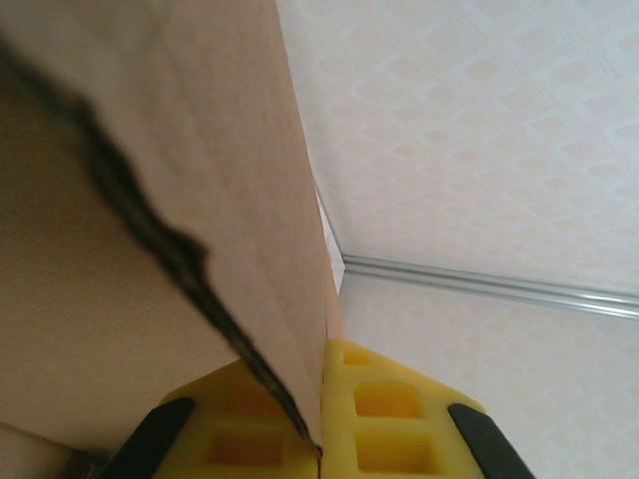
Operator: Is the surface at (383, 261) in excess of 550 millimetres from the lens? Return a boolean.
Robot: true
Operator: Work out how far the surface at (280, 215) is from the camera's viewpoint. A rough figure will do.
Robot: around 72 millimetres
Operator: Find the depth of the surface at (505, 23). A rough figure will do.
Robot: around 304 millimetres
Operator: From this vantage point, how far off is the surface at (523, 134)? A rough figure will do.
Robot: around 402 millimetres
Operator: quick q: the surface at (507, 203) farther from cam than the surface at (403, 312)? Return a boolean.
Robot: false
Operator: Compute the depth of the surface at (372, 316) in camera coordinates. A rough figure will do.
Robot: around 791 millimetres
